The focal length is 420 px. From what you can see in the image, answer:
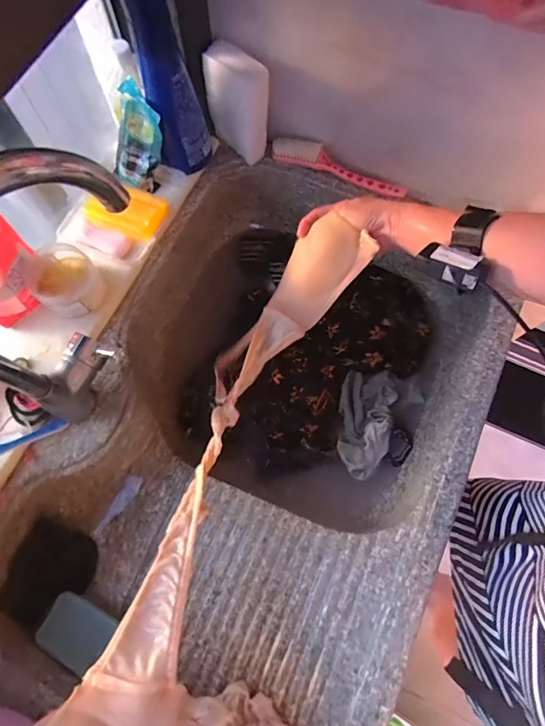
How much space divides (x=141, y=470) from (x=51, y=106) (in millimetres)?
625

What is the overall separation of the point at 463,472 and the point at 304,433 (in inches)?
9.70

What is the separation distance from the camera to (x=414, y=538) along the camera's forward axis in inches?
20.52

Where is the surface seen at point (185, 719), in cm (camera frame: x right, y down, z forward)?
(-10.0, 40.6, 48.0)

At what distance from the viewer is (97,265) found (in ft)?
1.93

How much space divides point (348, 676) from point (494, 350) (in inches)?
17.98

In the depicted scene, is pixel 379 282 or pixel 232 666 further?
pixel 379 282

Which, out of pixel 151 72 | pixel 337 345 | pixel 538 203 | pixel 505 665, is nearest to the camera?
pixel 505 665

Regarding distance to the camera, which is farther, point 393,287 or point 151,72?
point 393,287

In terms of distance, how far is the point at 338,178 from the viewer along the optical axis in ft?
2.19

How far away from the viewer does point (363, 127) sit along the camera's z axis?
24.00 inches

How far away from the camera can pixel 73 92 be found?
0.72m

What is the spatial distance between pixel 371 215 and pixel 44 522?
0.62 m

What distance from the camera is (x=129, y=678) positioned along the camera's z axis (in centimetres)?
35.5

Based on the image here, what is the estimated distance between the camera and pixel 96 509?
0.63 m

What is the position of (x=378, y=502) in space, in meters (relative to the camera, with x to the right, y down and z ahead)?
(0.167, 0.219, 0.661)

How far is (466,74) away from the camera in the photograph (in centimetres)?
48.1

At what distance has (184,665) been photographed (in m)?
0.52

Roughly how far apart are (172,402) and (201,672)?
41.6 centimetres

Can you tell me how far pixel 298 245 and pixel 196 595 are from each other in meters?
0.49

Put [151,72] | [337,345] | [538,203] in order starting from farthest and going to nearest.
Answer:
[337,345] → [538,203] → [151,72]

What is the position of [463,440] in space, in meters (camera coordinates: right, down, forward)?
(0.252, 0.102, 0.556)

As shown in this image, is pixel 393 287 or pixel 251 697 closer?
pixel 251 697
